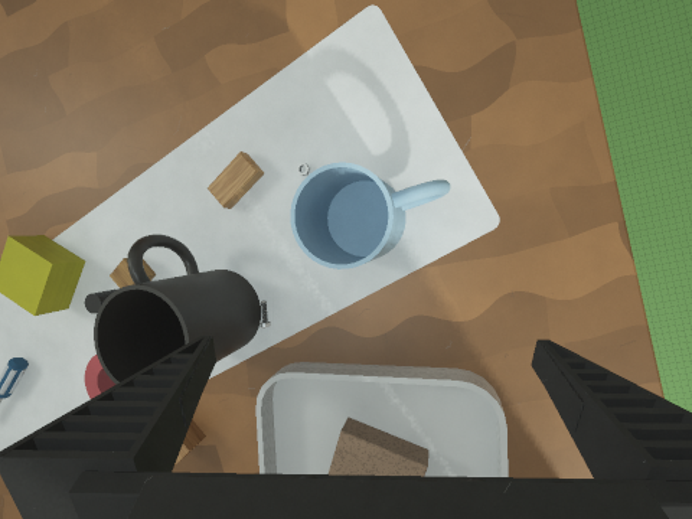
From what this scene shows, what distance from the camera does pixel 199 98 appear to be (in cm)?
36.2

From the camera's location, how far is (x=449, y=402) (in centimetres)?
32.6

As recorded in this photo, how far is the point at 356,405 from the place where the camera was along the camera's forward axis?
34.5 centimetres

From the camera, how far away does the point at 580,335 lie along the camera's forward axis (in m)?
0.303

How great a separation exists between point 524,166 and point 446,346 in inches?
5.88

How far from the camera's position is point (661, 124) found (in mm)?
902

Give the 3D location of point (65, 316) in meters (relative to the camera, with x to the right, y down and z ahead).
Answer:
(-0.291, 0.059, 0.417)

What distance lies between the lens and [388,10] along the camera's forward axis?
1.043 feet

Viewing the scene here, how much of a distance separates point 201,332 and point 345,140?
0.186 m

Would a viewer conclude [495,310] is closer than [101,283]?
Yes

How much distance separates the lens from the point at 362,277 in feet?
1.110

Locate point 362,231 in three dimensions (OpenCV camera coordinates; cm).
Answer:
(1.3, -2.3, 33.1)

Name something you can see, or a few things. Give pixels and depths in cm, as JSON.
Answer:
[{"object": "bolt", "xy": [264, 316], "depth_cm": 35.5}, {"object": "tray", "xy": [394, 410], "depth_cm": 33.7}, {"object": "block", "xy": [235, 180], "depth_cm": 34.3}, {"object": "cap", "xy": [95, 300], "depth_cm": 37.1}, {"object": "mug", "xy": [353, 214], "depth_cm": 33.2}, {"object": "box", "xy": [375, 453], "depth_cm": 31.7}]

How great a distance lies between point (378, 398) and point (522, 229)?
177 mm

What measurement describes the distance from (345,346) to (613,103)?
93.0cm

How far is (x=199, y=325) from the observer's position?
0.898ft

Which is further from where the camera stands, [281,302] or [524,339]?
[281,302]
